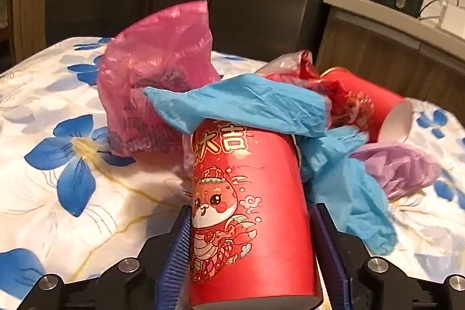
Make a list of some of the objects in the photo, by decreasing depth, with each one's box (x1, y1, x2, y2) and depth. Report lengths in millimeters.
1. red plastic bag: [257, 50, 350, 127], 248 mm
2. purple plastic bag: [351, 143, 441, 201], 209 mm
3. blue plastic bag: [144, 74, 396, 255], 175 mm
4. pink plastic bag: [98, 1, 219, 156], 146 mm

